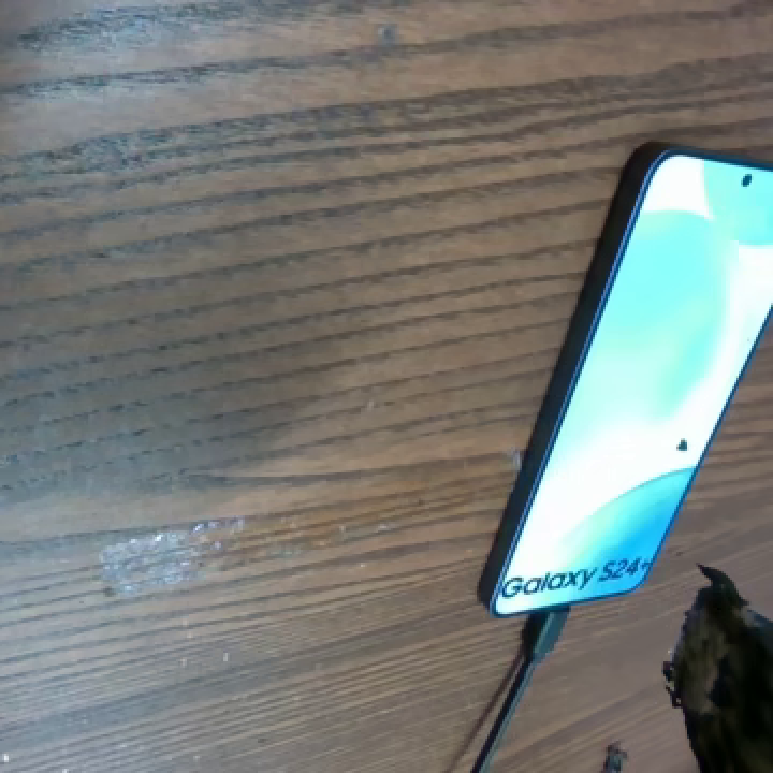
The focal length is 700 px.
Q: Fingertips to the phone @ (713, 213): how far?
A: Roughly 17.1 cm.
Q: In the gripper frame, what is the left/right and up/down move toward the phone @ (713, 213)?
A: Right: 11.6 cm, up: 3.2 cm.
